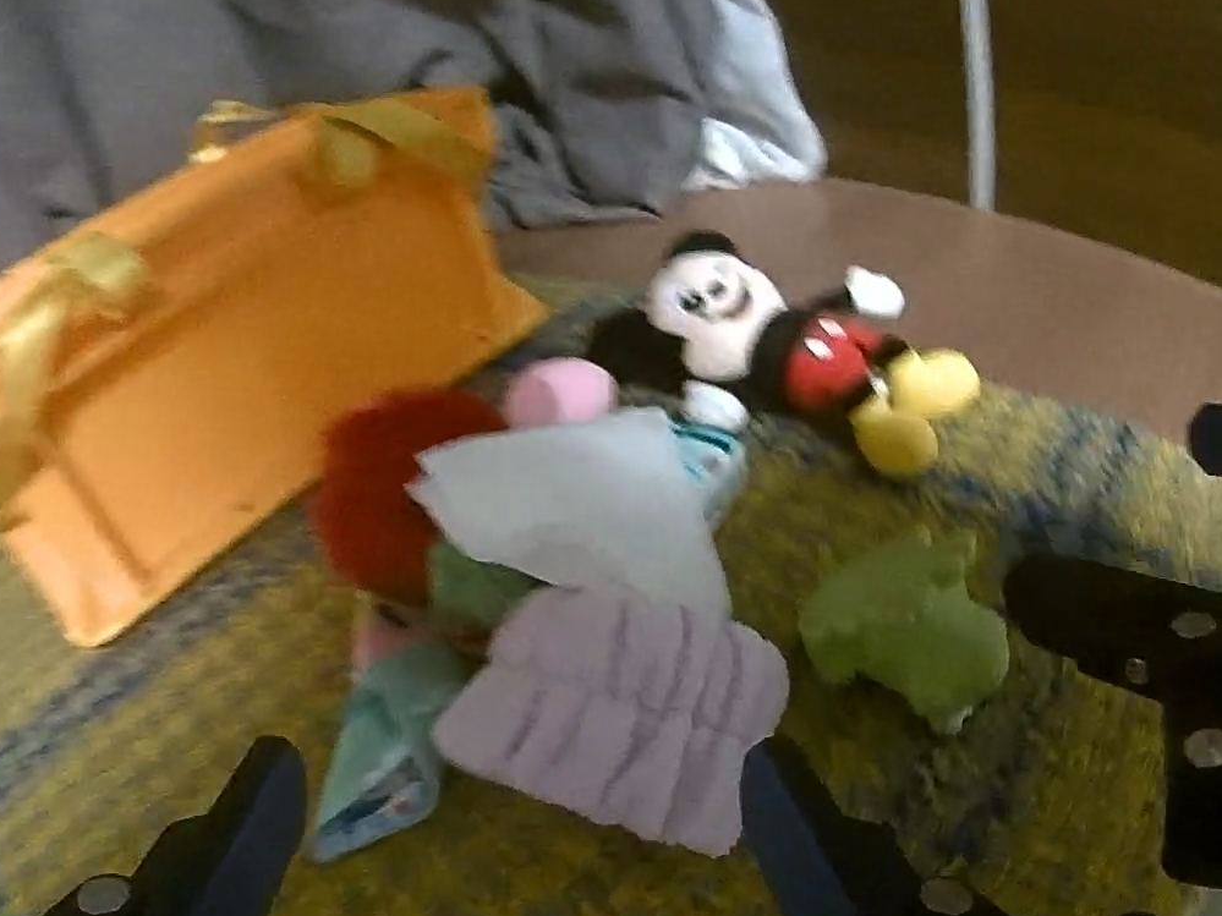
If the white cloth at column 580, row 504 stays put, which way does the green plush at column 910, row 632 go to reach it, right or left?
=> left
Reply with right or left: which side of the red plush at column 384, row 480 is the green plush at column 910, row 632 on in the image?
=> right
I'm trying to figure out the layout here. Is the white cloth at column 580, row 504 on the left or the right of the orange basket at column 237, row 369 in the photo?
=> right
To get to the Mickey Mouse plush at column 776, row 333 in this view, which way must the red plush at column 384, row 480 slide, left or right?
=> right
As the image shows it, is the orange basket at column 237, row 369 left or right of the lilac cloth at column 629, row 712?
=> left
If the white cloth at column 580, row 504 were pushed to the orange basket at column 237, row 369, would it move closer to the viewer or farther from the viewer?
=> farther
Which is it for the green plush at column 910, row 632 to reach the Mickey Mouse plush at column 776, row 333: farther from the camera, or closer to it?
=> farther
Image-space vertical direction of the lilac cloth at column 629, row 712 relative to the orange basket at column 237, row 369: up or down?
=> down
